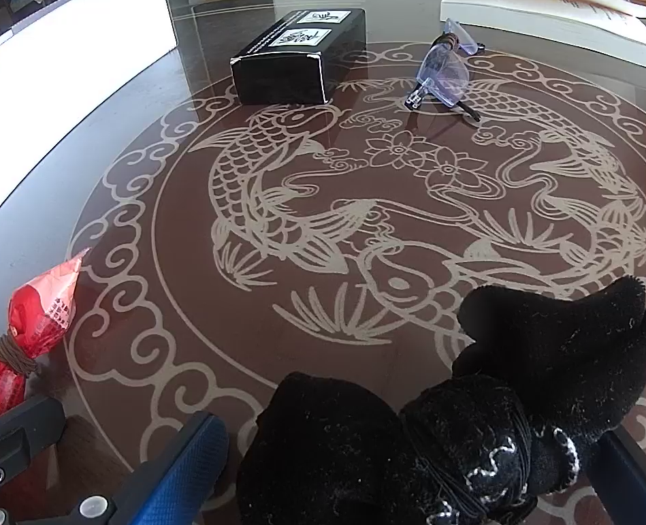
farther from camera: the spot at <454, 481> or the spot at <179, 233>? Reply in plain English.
In terms of distance to the camera, between the spot at <454, 481> and the spot at <179, 233> the larger belongs to the spot at <179, 233>.
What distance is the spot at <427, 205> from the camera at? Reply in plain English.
From the lens, the spot at <427, 205> is about 16.8 centimeters away.
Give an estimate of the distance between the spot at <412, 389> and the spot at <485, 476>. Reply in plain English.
Between the spot at <412, 389> and the spot at <485, 476>, the distance is 5.0 centimeters.
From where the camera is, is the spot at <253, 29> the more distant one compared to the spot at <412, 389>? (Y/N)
Y
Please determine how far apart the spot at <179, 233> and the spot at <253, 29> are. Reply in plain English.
Going straight from the spot at <179, 233> to the spot at <253, 29> covers 28.9 centimeters.
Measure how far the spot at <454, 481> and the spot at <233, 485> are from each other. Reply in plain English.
The Euclidean distance from the spot at <454, 481> to the spot at <233, 485> measures 6.8 centimeters.
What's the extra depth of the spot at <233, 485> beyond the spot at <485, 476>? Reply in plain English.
The distance from the camera to the spot at <233, 485> minus the distance to the spot at <485, 476> comes out to 3.9 centimeters.
